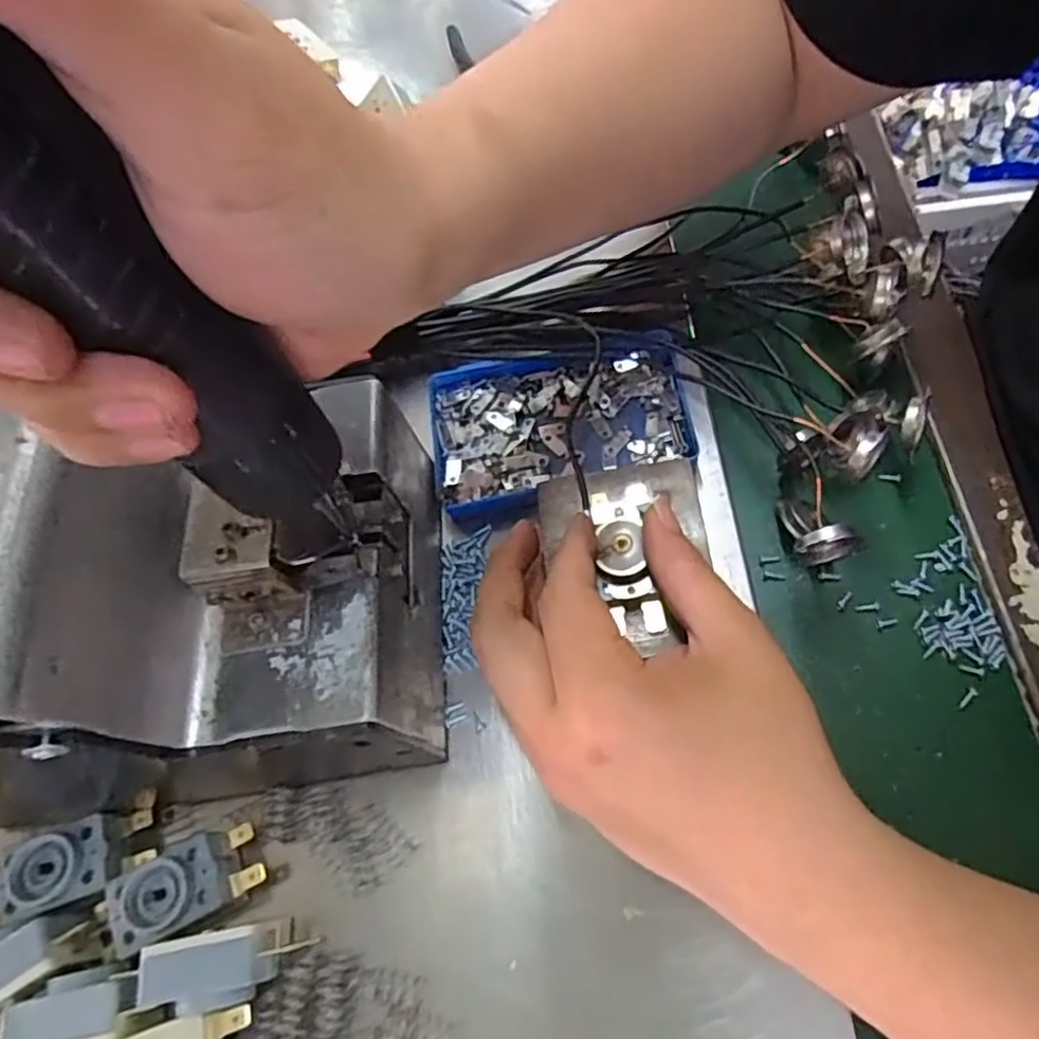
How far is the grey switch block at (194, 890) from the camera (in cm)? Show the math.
Endpoints: (109, 937), (264, 867)
Physical size ≈ 5.9 cm
Apparent size = √((264 - 109)² + (937 - 867)²) = 170 px
Focal length ≈ 720 px
Distance = focal length · physical size / apparent size = 720 · 5.9 / 170 = 25.0 cm
